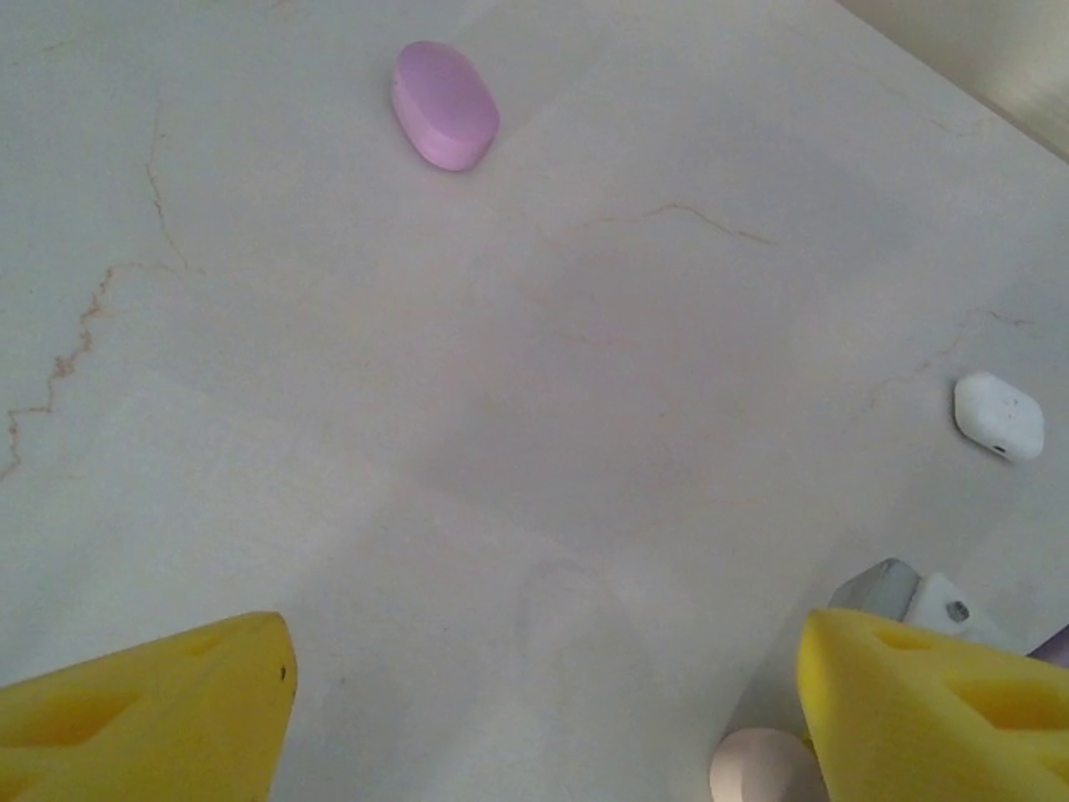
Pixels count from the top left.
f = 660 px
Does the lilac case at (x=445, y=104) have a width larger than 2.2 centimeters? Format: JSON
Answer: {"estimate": true}
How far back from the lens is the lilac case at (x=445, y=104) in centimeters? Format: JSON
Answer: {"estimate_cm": 29}
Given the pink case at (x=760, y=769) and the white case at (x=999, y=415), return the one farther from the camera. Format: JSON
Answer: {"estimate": "white case"}
